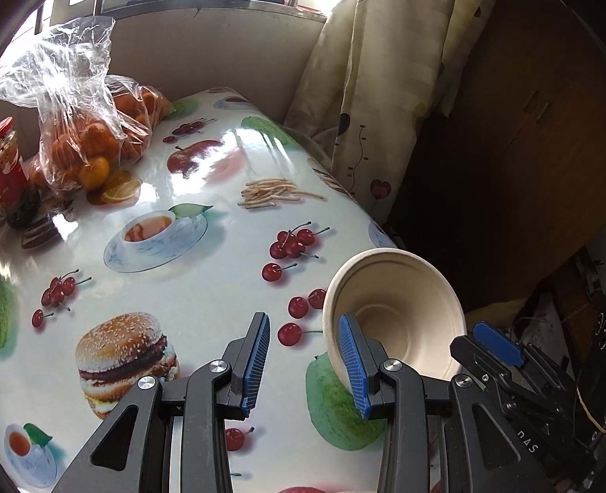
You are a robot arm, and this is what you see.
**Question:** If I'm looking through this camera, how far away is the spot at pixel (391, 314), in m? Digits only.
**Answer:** 0.21

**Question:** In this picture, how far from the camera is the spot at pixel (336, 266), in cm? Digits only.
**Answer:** 23

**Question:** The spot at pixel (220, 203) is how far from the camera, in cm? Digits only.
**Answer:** 24

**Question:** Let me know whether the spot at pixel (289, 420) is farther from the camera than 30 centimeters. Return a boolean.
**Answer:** false

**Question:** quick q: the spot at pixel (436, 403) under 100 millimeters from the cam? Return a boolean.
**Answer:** true

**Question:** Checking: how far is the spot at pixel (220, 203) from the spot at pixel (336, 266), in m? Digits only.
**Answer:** 0.14

